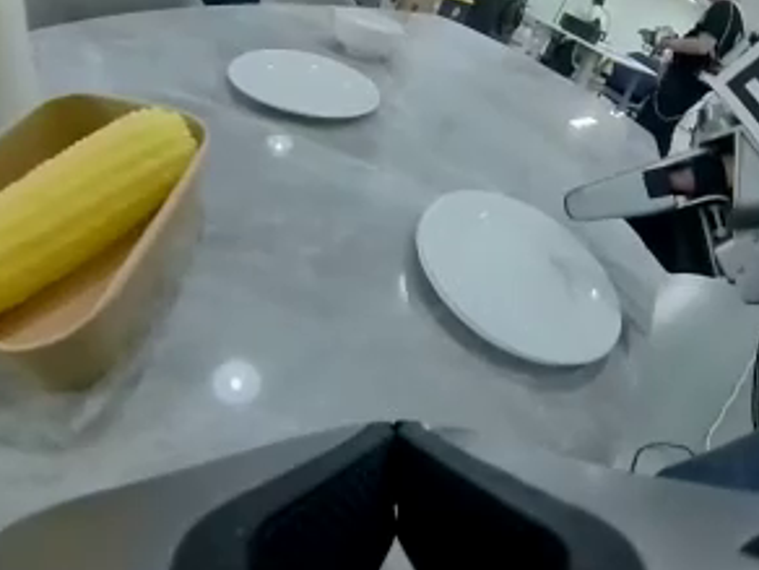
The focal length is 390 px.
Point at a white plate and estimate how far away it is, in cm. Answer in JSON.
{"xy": [508, 269], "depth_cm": 26.2}
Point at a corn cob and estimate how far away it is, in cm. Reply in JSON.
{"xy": [27, 238], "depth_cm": 13.0}
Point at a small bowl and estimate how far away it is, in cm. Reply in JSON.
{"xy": [367, 32], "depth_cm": 47.2}
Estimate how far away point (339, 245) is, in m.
0.241
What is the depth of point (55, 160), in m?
0.151
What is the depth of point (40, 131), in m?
0.185
